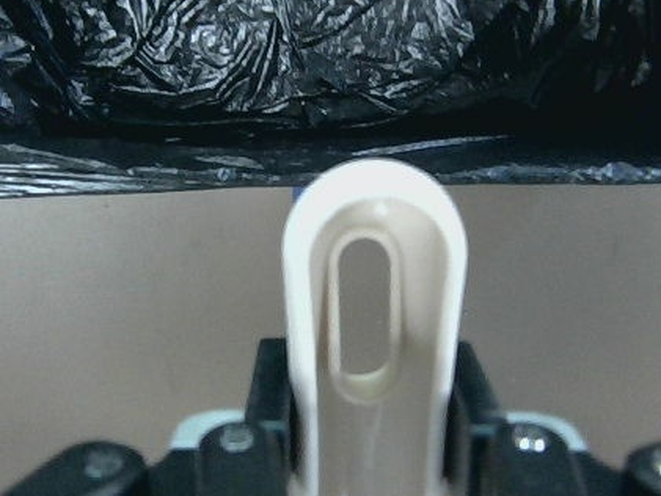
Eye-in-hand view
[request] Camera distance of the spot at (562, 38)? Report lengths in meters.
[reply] The spot at (562, 38) appears at a camera distance of 0.332 m.
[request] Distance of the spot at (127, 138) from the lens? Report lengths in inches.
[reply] The spot at (127, 138) appears at a camera distance of 13.1 in.
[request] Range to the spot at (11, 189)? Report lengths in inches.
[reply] In this image, the depth of the spot at (11, 189) is roughly 10.1 in.
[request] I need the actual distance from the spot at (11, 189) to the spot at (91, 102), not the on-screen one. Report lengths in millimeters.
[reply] The real-world distance between the spot at (11, 189) and the spot at (91, 102) is approximately 90 mm.
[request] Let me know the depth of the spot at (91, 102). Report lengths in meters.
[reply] In camera coordinates, the spot at (91, 102) has a depth of 0.333 m.
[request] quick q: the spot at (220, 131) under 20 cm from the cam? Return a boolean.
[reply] False
